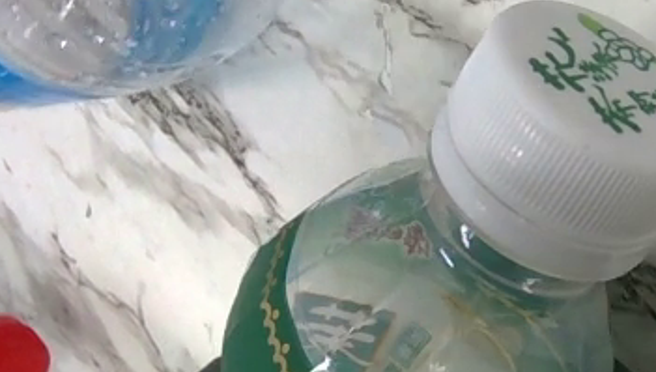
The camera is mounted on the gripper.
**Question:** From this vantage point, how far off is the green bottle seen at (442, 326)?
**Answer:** It's 10.5 cm away.

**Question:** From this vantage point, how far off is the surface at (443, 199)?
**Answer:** It's 10.4 cm away.

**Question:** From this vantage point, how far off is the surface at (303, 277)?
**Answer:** It's 11.5 cm away.

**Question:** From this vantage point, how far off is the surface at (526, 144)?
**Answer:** It's 8.9 cm away.

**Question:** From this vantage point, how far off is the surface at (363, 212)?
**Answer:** It's 12.0 cm away.

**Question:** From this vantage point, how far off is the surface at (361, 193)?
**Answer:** It's 12.4 cm away.

